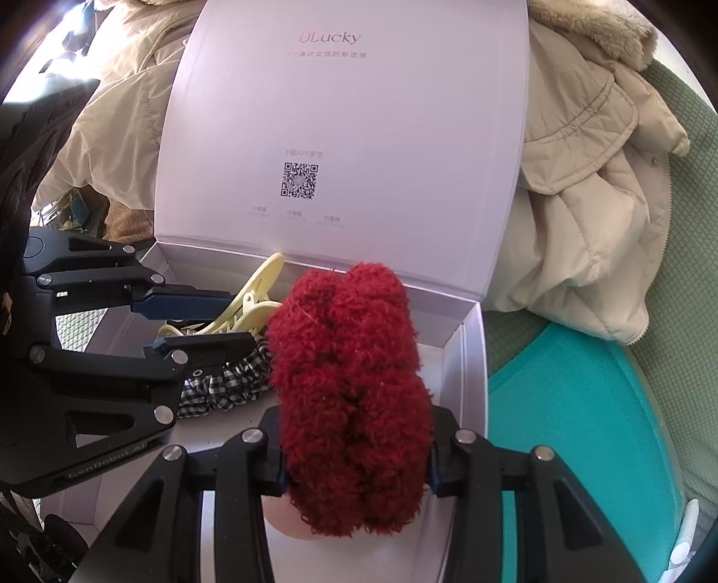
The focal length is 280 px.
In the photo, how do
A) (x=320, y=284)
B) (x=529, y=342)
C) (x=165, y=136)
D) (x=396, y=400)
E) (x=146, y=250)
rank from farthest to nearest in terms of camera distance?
(x=146, y=250) → (x=529, y=342) → (x=165, y=136) → (x=320, y=284) → (x=396, y=400)

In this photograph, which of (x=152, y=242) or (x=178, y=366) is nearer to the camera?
(x=178, y=366)

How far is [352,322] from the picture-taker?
0.273 feet

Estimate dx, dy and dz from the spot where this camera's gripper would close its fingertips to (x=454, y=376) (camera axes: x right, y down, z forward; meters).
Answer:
(0.057, 0.004, 0.025)

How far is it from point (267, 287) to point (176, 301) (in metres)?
0.05

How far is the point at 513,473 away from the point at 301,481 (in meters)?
0.06

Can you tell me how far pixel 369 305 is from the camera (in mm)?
88

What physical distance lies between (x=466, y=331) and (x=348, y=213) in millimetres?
94

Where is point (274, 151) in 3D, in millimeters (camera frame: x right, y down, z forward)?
(-44, -85, 125)

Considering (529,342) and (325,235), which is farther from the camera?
(529,342)

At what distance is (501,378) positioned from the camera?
178 millimetres

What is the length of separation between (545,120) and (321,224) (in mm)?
205

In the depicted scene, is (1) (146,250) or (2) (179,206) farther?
(1) (146,250)

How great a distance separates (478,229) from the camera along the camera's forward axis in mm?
129

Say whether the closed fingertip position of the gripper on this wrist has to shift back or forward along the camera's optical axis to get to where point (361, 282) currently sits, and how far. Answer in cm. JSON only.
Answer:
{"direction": "back", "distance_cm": 3.1}

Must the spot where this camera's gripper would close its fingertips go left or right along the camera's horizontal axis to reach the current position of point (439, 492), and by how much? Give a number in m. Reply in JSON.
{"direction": "right", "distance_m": 0.024}

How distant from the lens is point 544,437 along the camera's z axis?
0.499 feet

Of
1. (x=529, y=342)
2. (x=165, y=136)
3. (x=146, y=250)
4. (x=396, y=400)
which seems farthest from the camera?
(x=146, y=250)

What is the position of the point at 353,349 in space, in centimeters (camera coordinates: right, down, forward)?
(-0.1, 1.1, 7.8)

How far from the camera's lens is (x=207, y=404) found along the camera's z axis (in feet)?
0.45

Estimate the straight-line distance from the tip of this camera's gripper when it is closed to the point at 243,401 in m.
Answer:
0.07

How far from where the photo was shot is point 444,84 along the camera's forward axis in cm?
10.0

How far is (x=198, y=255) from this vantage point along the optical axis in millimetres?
160

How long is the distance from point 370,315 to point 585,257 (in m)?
0.17

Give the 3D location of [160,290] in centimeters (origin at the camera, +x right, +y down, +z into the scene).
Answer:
(-9.4, -0.9, 10.8)

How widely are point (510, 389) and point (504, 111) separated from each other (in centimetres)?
18.1

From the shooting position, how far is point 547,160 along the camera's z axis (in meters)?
0.14
